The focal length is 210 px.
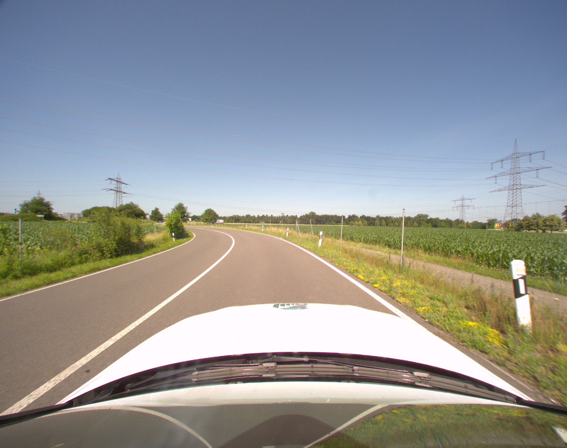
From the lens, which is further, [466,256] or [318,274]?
[466,256]

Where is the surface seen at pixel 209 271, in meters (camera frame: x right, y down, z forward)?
(-2.68, 1.64, 7.24)

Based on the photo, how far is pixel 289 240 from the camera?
17521 mm

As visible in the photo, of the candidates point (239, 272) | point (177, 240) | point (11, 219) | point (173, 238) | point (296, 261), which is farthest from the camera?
point (11, 219)

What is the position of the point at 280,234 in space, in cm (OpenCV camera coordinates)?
(-84, 129, 2443)

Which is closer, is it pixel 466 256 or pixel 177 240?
pixel 466 256

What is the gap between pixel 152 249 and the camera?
49.3 feet

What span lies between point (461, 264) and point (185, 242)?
69.0ft

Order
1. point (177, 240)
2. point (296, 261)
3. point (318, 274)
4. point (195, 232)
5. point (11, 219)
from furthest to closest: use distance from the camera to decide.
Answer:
1. point (11, 219)
2. point (195, 232)
3. point (177, 240)
4. point (296, 261)
5. point (318, 274)

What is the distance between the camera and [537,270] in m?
8.45

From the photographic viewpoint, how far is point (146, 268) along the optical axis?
820cm

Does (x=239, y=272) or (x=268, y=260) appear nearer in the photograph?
(x=239, y=272)

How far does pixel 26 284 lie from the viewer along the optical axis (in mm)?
6041

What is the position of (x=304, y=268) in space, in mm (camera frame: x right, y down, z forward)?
(574, 1519, 7125)

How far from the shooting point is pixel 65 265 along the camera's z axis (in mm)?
8501

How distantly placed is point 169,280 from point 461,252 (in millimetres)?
13904

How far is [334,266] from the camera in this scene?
285 inches

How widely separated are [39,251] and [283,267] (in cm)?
1274

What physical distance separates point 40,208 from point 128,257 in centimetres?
10651

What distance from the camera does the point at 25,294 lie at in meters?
5.35

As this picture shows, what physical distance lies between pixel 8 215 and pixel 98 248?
262 ft

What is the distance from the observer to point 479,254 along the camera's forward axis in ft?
35.2

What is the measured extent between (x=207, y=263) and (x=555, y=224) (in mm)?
109035
